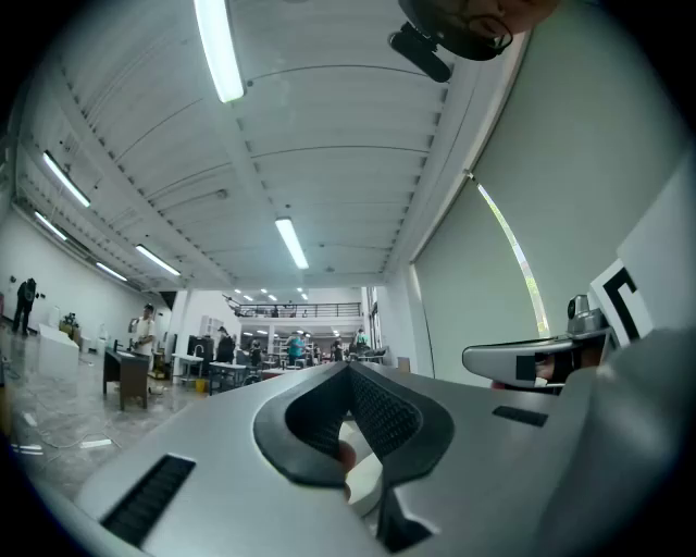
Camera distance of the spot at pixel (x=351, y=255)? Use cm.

307 cm, roughly.

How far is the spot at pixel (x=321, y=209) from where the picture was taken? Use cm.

The camera is 202 cm from the spot at pixel (x=321, y=209).

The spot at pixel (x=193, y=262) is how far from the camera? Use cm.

282 cm.

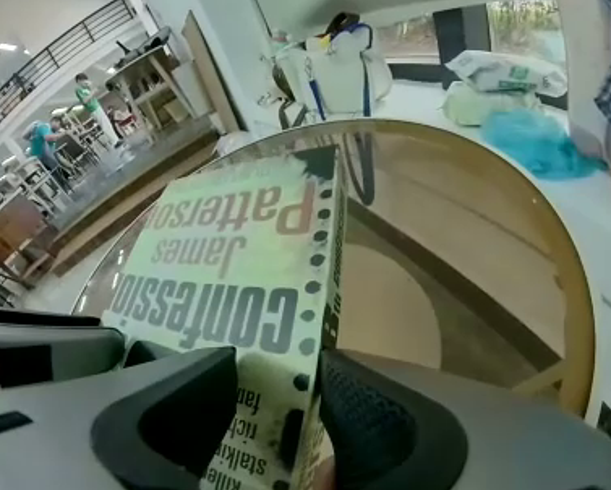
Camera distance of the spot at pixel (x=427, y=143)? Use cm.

30 cm, roughly.

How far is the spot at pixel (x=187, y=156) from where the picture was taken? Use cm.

The camera is 180 cm from the spot at pixel (x=187, y=156).

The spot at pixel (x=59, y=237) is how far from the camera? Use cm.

154 cm.

